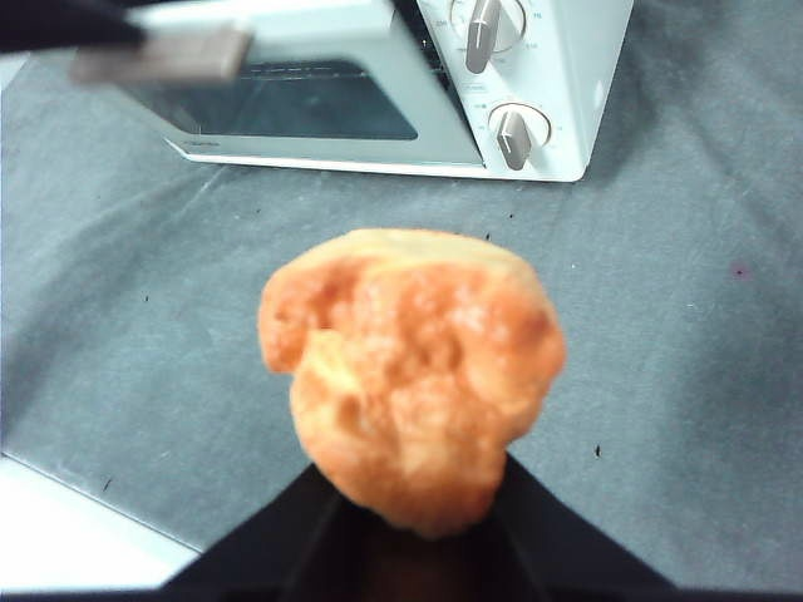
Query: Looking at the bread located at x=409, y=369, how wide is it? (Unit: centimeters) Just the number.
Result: 4.5
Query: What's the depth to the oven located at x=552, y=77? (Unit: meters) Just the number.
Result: 0.291
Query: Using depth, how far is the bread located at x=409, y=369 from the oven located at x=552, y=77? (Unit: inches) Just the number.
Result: 10.1
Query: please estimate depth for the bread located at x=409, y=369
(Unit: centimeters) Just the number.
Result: 7.9
